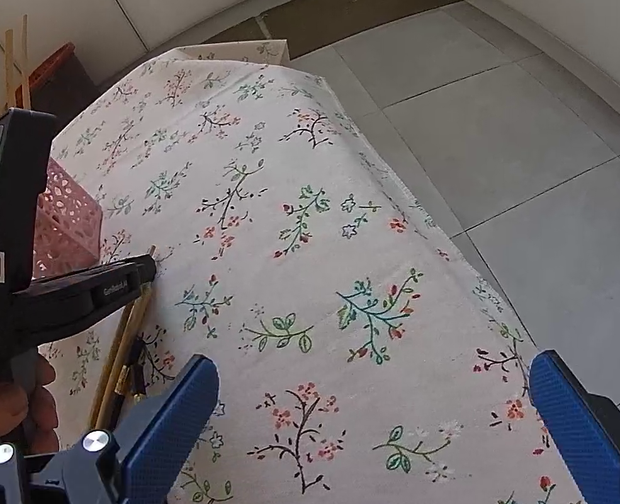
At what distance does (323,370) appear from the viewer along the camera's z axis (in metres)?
0.193

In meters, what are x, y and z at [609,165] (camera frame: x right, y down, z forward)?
(0.448, -0.135, 0.450)

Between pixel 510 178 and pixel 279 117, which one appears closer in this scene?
pixel 279 117

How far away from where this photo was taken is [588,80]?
1.692 ft

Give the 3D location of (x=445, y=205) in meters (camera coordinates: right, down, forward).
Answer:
(0.189, -0.066, 0.519)

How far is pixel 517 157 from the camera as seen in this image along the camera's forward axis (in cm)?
51.4

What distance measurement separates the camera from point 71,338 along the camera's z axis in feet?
0.902

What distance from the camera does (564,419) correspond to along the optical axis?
0.246 feet

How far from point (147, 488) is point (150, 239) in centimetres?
24.7

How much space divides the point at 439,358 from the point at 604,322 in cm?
34.5

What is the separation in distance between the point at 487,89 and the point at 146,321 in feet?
2.133

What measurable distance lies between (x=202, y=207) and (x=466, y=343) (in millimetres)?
207

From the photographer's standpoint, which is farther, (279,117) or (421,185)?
(421,185)

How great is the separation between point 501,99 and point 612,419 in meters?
0.660

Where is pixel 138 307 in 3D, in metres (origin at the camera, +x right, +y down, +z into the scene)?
(-0.120, 0.038, 0.250)

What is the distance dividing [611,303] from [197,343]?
0.456 meters

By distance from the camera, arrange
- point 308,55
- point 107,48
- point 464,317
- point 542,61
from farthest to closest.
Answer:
point 107,48, point 308,55, point 542,61, point 464,317

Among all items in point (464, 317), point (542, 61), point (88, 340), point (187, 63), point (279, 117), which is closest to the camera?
point (464, 317)

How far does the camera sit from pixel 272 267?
23.5 centimetres

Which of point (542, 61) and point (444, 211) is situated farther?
point (542, 61)

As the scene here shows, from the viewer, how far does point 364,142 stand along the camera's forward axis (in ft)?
1.018

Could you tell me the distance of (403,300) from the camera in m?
0.194

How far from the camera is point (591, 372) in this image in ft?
1.126
